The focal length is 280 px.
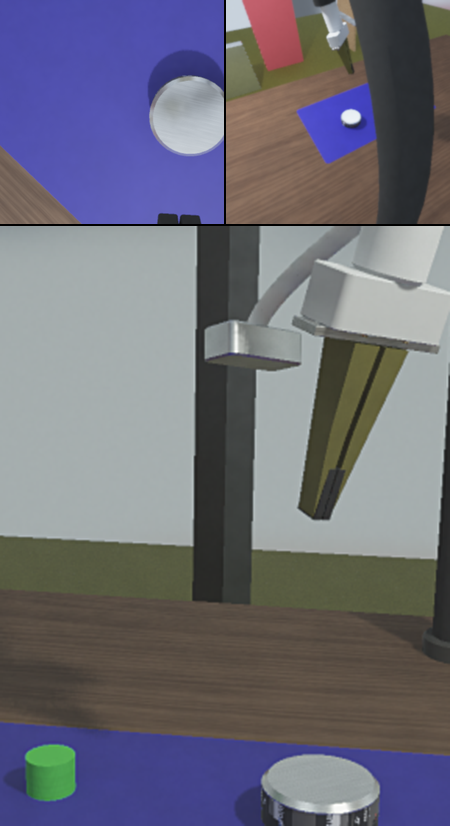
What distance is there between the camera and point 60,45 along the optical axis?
33.4cm

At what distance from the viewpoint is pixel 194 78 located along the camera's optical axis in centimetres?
28.0

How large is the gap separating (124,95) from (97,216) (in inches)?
6.28

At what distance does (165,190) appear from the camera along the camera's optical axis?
34.1cm

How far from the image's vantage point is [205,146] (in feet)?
0.943

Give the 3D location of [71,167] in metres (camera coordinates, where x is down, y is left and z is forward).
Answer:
(0.069, 0.051, 0.358)

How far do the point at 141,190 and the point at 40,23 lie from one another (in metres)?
0.231

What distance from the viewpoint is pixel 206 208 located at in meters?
0.335

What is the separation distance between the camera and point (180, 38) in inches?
12.09

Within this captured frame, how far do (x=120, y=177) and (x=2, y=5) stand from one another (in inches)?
9.68

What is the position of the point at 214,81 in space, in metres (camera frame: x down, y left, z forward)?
(-0.034, -0.114, 0.308)

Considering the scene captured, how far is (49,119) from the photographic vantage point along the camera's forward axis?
353 millimetres

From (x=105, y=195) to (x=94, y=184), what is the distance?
20 millimetres

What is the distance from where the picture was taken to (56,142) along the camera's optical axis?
356 millimetres

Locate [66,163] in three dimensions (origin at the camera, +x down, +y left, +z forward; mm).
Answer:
(64, 56, 359)

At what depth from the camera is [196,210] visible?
1.108 ft
